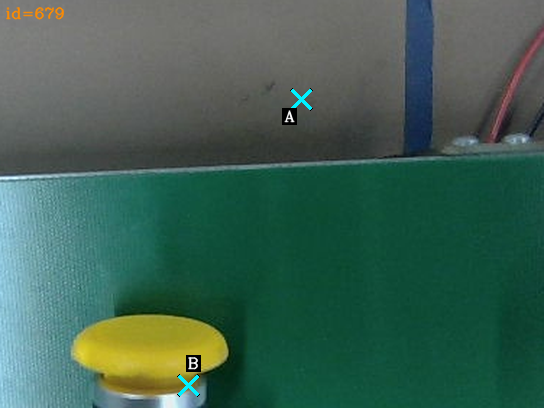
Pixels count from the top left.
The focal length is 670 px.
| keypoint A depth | 10.1 in |
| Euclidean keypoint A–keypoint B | 5.0 in |
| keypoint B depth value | 6.6 in |
